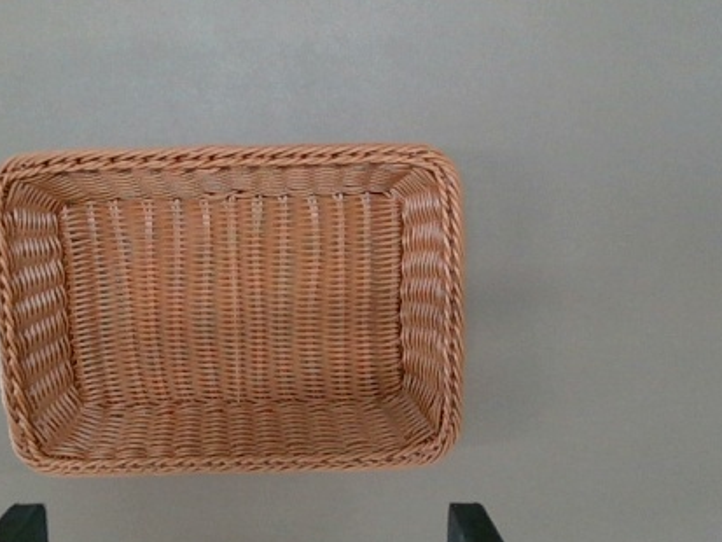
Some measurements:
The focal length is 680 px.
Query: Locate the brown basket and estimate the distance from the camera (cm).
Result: (226, 161), 47cm
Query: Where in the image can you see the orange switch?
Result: I can't see the orange switch here.
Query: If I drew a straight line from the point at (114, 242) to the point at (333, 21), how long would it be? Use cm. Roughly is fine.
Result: 24cm
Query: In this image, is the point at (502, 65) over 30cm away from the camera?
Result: Yes
